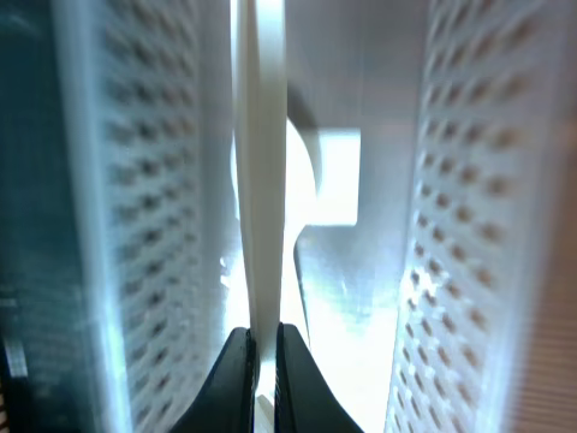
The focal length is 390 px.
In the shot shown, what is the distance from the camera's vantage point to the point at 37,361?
0.759 feet

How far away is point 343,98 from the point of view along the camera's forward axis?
18.3 cm

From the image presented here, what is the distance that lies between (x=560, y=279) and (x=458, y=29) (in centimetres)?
12.9

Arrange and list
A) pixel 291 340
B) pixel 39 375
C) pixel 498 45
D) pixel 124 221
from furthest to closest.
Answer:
pixel 39 375, pixel 124 221, pixel 498 45, pixel 291 340

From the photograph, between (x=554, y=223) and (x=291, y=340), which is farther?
(x=554, y=223)

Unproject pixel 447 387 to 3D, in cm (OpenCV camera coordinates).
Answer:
(8.6, 9.3, 21.9)

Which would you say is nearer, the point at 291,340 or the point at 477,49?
the point at 291,340

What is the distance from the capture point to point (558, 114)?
0.181 m

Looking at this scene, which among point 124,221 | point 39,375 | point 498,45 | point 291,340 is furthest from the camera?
point 39,375

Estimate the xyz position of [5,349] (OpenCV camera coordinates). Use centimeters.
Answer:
(-17.4, 8.2, 22.5)

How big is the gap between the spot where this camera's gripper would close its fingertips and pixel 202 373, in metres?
0.143

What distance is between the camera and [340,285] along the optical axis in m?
0.205

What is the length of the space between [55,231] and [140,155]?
0.229 feet

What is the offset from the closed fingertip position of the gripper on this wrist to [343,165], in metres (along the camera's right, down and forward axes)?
(0.034, -0.059, 0.096)

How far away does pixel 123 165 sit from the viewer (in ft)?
0.638

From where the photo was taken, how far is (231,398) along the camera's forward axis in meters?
0.062

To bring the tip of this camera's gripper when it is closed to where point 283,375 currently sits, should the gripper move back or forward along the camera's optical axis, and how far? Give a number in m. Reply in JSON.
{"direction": "back", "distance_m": 0.022}

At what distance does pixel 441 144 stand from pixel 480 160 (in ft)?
0.063

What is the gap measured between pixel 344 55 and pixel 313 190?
6.3 cm

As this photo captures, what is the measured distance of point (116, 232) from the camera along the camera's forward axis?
205 millimetres

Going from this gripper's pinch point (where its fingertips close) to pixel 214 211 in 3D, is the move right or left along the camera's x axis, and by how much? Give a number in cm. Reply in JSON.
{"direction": "left", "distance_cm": 2.9}

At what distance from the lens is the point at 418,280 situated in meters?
0.204

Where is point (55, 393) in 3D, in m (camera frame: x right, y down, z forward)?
(-0.149, 0.114, 0.237)

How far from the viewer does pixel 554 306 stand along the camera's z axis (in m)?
0.204

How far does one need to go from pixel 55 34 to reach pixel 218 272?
0.143 m

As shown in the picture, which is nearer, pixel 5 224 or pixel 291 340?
pixel 291 340

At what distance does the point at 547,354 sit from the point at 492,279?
5.1 cm
